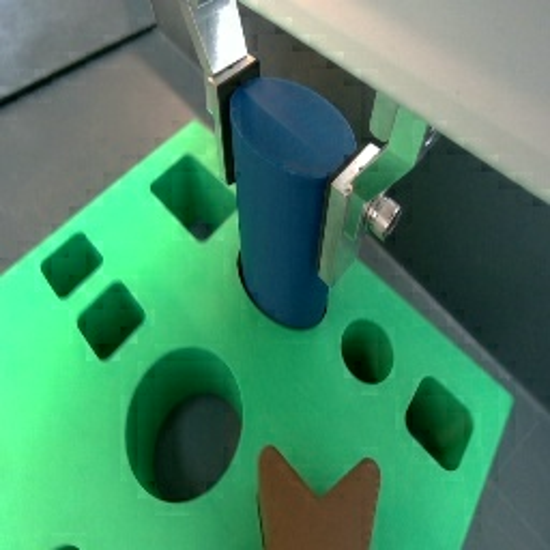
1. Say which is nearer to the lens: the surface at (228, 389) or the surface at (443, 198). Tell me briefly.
The surface at (228, 389) is closer to the camera.
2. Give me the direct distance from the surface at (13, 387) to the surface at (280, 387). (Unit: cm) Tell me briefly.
About 12.3 centimeters apart.
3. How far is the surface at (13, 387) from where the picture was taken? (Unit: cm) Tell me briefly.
I'd say 15.3 centimeters.
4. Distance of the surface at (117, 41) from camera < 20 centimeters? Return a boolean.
False
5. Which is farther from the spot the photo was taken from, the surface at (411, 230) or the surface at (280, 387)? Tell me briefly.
That would be the surface at (411, 230).
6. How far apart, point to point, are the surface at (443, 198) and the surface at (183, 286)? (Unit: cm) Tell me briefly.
It comes to 16.9 centimeters.
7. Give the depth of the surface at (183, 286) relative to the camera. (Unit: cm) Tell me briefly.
Approximately 17.9 centimeters.
